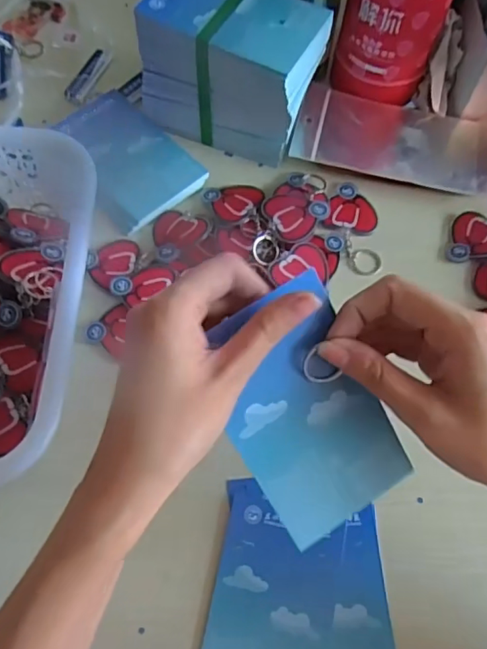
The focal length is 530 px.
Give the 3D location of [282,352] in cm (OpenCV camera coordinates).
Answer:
(2.0, 1.4, 26.7)

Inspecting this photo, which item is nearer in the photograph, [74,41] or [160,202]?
[160,202]

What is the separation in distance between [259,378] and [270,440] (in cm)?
3.4

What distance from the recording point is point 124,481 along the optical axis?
0.724 ft

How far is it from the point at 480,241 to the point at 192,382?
0.339 meters

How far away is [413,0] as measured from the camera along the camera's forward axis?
44.0 cm

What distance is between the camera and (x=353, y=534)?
1.172 feet

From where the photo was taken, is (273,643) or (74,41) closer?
(273,643)

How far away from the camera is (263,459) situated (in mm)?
274

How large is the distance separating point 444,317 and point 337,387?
67mm

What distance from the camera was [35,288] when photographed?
38.1cm

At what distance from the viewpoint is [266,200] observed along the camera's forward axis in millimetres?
471

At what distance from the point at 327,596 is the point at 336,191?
1.102ft

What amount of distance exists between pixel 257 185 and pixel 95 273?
0.544ft

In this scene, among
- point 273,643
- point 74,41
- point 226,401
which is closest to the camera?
point 226,401

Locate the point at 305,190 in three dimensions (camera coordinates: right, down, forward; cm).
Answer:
(5.6, -12.0, 48.0)

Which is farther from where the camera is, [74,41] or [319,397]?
[74,41]

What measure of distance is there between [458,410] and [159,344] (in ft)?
0.454

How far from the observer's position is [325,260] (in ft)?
1.467

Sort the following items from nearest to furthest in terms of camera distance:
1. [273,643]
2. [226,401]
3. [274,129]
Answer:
[226,401], [273,643], [274,129]

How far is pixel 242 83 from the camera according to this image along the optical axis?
429mm

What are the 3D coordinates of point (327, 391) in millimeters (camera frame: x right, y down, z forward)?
(45, 36, 278)

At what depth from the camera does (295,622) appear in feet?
1.097
